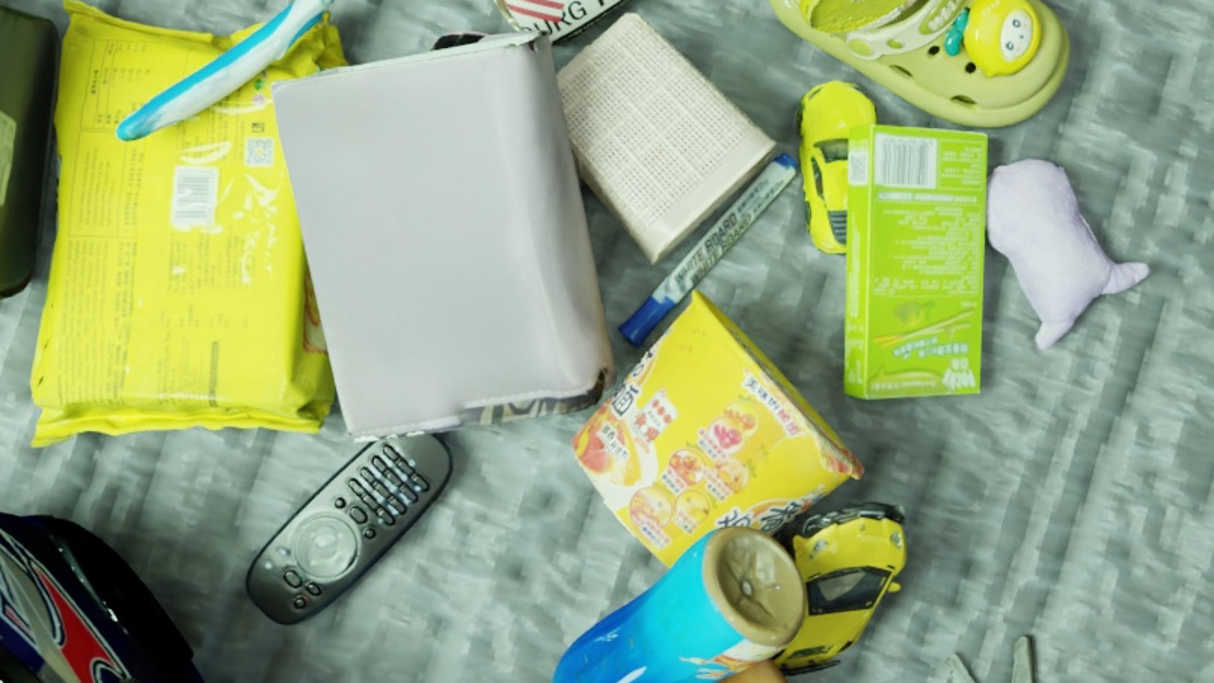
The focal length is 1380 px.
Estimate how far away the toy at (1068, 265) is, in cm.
83.0
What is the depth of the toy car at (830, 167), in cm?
82.4
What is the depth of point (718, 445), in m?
0.703
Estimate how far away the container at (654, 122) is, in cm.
78.5
